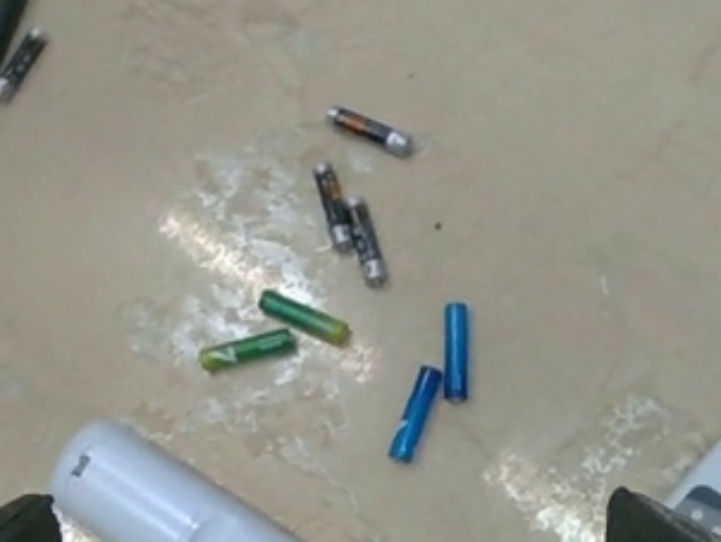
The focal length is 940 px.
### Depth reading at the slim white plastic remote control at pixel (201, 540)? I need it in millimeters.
385 mm

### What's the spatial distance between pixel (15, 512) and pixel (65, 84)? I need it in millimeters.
415 mm

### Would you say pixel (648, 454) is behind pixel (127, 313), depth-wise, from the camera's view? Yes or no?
no

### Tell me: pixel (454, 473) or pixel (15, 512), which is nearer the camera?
pixel (15, 512)

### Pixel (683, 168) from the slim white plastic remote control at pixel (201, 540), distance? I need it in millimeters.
269 mm

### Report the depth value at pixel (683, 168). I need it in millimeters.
433 mm

